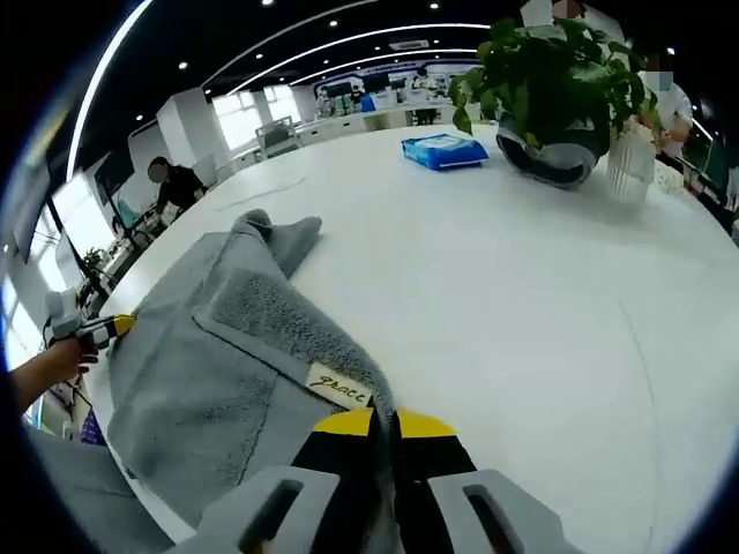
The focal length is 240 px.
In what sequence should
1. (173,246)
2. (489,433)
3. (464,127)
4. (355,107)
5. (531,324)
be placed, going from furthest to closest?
1. (355,107)
2. (173,246)
3. (464,127)
4. (531,324)
5. (489,433)

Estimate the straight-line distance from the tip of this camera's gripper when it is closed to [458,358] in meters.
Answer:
0.040

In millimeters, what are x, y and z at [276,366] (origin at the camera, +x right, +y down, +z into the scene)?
(-60, 42, 130)

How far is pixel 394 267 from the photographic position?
0.663 feet

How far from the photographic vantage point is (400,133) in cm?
70.1

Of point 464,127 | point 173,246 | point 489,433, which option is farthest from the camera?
point 173,246

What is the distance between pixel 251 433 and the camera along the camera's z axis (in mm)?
105

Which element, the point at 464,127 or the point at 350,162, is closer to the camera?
the point at 464,127

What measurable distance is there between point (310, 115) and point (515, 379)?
699.1 cm

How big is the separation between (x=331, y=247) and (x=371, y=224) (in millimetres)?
52

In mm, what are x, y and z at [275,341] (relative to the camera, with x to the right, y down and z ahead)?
(-66, 29, 142)

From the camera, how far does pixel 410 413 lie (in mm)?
98

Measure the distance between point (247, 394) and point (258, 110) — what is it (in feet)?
21.682

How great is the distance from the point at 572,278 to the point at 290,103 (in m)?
7.115

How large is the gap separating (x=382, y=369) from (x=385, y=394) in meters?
0.023

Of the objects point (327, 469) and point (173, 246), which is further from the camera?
point (173, 246)

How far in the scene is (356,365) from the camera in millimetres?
128

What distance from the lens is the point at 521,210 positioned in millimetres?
232

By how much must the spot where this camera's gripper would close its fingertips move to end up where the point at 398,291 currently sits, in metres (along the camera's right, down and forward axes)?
(0.003, -0.058, 0.053)

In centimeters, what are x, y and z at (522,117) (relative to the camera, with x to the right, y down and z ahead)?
(17.9, -22.4, 20.5)

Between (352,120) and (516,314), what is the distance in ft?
8.823

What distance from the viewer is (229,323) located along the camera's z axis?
5.91 inches

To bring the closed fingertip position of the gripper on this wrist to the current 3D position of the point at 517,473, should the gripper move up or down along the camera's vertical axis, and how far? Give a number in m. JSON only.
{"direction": "down", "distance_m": 0.030}

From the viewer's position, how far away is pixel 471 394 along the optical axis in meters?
0.117

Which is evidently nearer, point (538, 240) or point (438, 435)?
point (438, 435)

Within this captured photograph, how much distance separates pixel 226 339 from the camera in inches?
5.58

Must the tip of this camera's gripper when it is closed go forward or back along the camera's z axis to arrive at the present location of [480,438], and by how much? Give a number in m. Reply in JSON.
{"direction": "back", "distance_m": 0.029}
